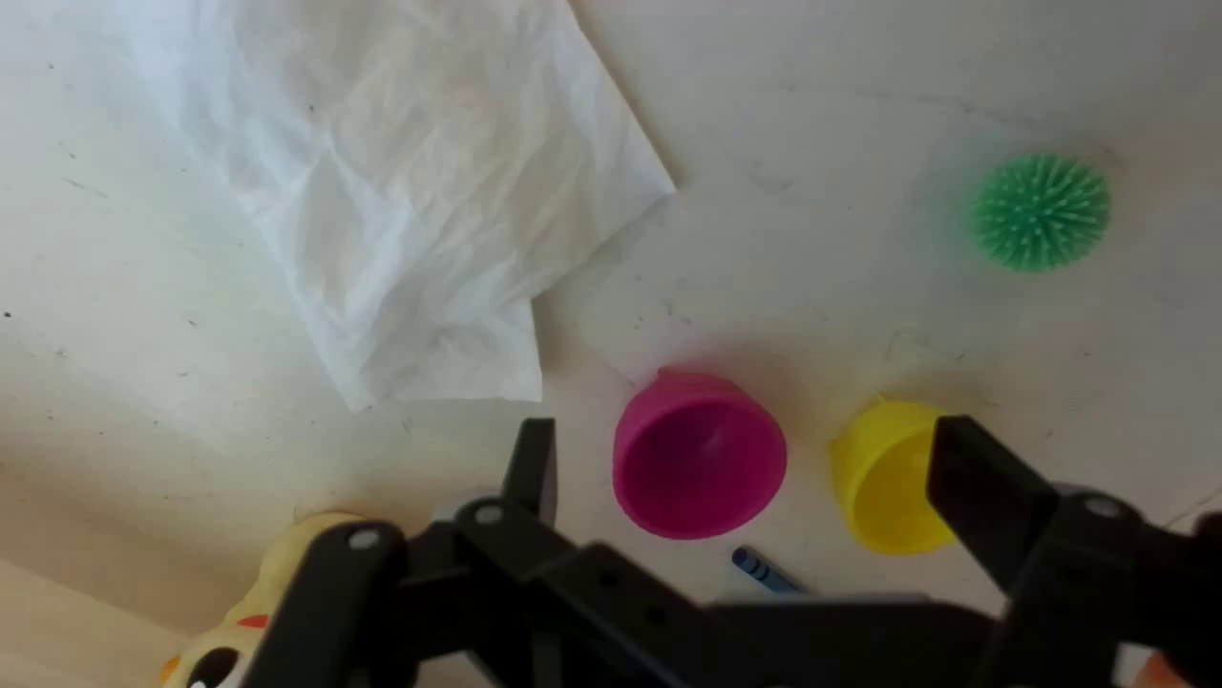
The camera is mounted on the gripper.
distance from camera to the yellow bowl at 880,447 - 24cm.
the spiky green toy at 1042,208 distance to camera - 22cm.
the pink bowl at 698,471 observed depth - 26cm.
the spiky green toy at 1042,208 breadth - 4cm.
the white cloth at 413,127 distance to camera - 19cm.
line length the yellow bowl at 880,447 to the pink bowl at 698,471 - 6cm.
